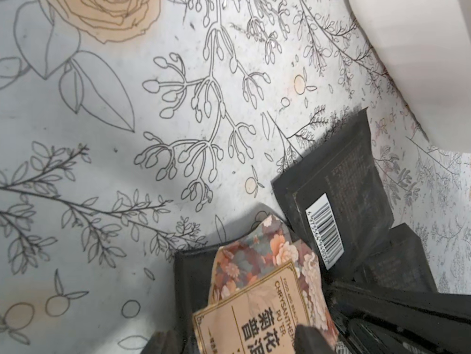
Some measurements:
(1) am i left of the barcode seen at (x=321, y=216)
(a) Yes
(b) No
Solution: (a) Yes
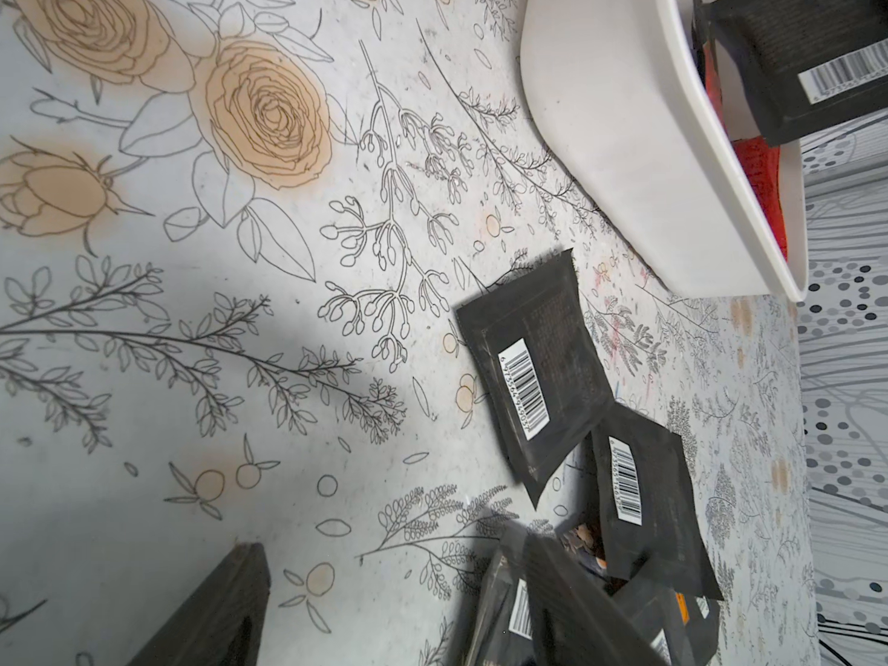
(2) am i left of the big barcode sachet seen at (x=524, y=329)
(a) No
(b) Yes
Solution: (b) Yes
